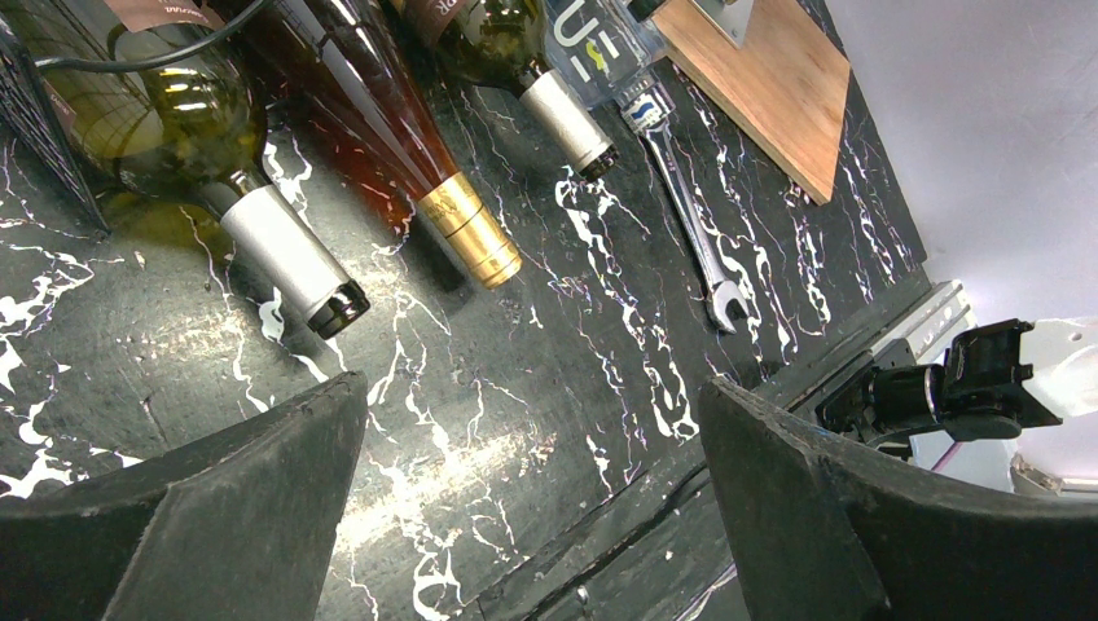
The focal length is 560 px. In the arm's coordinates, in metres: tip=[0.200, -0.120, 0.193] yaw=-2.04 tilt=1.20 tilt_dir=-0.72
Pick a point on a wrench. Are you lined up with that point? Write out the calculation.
Wrench: pixel (646, 110)
Where the gripper would land if lowered vertically: (347, 420)
Offset right in the image ≈ 0.167 m
Offset up in the image ≈ 0.212 m
Image right, in the arm's axes = (cos(yaw), sin(yaw)) = (cos(-2.04), sin(-2.04)) = (-0.452, -0.892)
Image up, in the arm's axes = (-sin(yaw), cos(yaw)) = (0.892, -0.452)
Move = offset right × image right + offset up × image up = 0.167 × (-0.452, -0.892) + 0.212 × (0.892, -0.452) = (0.114, -0.245) m
Goal = tip + move = (0.200, -0.120) + (0.114, -0.245) = (0.314, -0.365) m
Distance to move = √(0.114² + (-0.245)²) = 0.270 m
Lined up (within 0.02 m)? 0.270 ≥ 0.02, so no
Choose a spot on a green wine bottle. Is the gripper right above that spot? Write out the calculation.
Green wine bottle: pixel (166, 123)
Where the gripper would land if lowered vertically: (347, 420)
Offset right in the image ≈ -0.097 m
Offset up in the image ≈ 0.108 m
Image right, in the arm's axes = (cos(yaw), sin(yaw)) = (cos(-2.04), sin(-2.04)) = (-0.452, -0.892)
Image up, in the arm's axes = (-sin(yaw), cos(yaw)) = (0.892, -0.452)
Move = offset right × image right + offset up × image up = -0.097 × (-0.452, -0.892) + 0.108 × (0.892, -0.452) = (0.140, 0.038) m
Goal = tip + move = (0.200, -0.120) + (0.140, 0.038) = (0.340, -0.082) m
Distance to move = √(0.140² + 0.038²) = 0.145 m
Lined up (within 0.02 m)? 0.145 ≥ 0.02, so no
